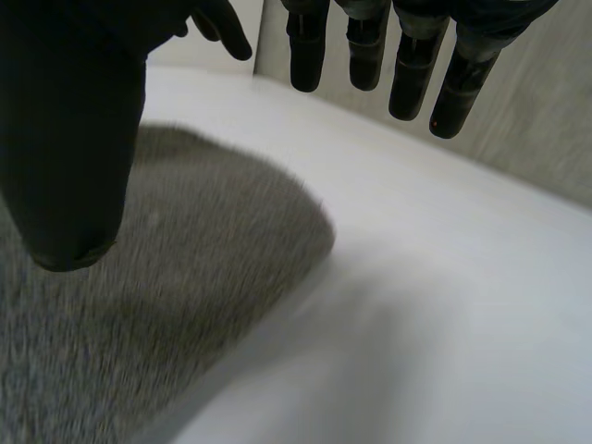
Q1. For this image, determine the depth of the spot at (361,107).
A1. Close to 73.6 centimeters.

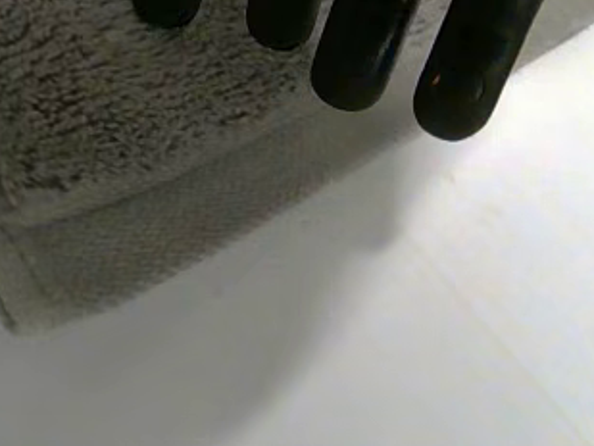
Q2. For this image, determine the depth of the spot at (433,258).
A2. Close to 16.9 centimeters.

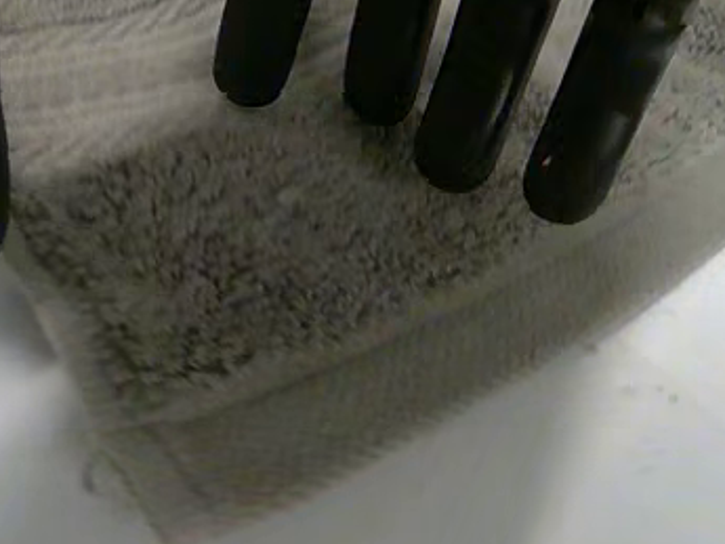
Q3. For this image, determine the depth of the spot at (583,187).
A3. Close to 13.5 centimeters.

